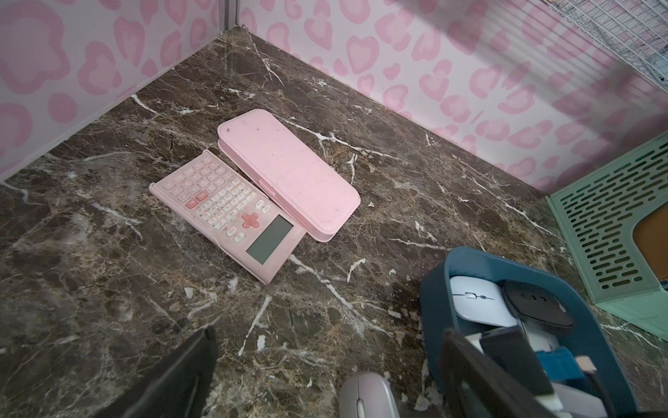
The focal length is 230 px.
The actual distance between the plain pink case at column 289, row 170 and the pink calculator at column 223, row 206 is close to nine centimetres.
The actual distance between the surface at column 73, row 46 and the storage box at column 433, row 293 is close to fifty-one centimetres.
The actual distance between the surface at column 288, row 194 and the surface at column 179, row 393 is close to twenty-three centimetres.
The actual distance between the surface at column 402, row 49 and the surface at column 150, row 70 is close to forty-eight centimetres.
The actual distance between the surface at column 486, row 214 and the surface at column 376, row 195 is close to twenty-five centimetres.
The nearer to the camera, of the pink calculator at column 223, row 206 and the plain pink case at column 289, row 170, is the pink calculator.
The distance between the lens and the storage box at column 433, row 293 is twenty-seven centimetres.
The surface at column 486, row 214 appears at a camera distance of forty-seven centimetres.
